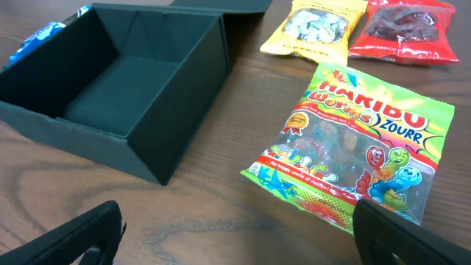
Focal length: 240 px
What's the remaining forward stroke to the box at column 108, row 93? (Unit: cm)
25.2 centimetres
How far does the hand have to reach forward to get level with the red snack packet at column 402, row 37? (Unit: cm)
23.5 centimetres
Relative to my gripper, is the yellow snack bag at column 311, row 35 on the left or the right?
right
fingertips to the yellow snack bag at column 311, row 35, forward component along the gripper's pointing direction only? (Unit: cm)
26.4 centimetres
What's the left-right and up-down distance between where the gripper is pointing and the red snack packet at column 402, row 37? (Unit: cm)
right: 20.3 centimetres; up: 5.6 centimetres
How far apart sideways are the gripper tips and the box at column 108, row 93, and in what direction? (Unit: cm)
left: 17.6 centimetres
